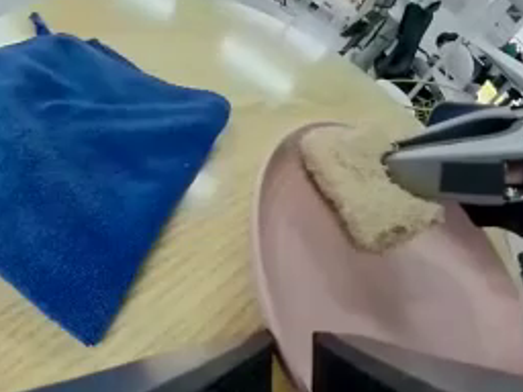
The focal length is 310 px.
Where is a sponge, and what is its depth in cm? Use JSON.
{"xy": [378, 215], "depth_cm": 16.9}
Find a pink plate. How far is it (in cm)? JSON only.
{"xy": [442, 295], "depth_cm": 17.4}
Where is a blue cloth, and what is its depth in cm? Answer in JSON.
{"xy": [56, 156], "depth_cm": 11.6}
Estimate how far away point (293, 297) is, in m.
0.134
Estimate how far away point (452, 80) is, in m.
2.483
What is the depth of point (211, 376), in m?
0.068
